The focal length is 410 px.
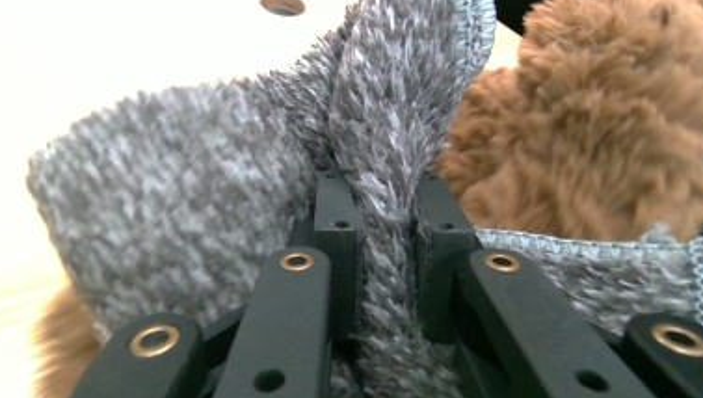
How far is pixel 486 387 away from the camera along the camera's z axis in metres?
0.066

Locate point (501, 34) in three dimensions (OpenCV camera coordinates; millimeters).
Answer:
(176, -193, 477)

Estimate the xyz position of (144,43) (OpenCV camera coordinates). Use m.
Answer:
(-0.164, -0.123, 0.320)

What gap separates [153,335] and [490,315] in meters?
0.054

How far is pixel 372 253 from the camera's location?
0.093 m

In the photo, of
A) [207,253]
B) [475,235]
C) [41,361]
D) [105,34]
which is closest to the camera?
[475,235]

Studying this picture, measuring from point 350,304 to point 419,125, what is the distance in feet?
0.170

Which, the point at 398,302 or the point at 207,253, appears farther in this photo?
the point at 207,253

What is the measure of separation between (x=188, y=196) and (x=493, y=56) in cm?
40.8

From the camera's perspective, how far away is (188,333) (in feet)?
0.203

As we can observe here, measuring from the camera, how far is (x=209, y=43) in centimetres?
33.9

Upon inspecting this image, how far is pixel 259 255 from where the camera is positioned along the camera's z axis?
4.61 inches

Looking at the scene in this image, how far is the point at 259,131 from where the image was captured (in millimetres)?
129

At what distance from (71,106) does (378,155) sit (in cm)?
25.5

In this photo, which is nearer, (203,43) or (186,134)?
(186,134)

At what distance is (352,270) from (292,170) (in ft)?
0.166

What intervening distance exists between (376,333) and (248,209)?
55 millimetres

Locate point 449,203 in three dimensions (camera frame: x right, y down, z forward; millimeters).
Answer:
(23, 1, 96)

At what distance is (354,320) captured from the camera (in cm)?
8.8

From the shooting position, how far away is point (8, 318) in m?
0.179

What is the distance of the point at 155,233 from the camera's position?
0.106m

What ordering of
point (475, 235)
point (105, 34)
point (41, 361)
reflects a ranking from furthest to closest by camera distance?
point (105, 34)
point (41, 361)
point (475, 235)

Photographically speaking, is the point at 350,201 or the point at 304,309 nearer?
the point at 304,309
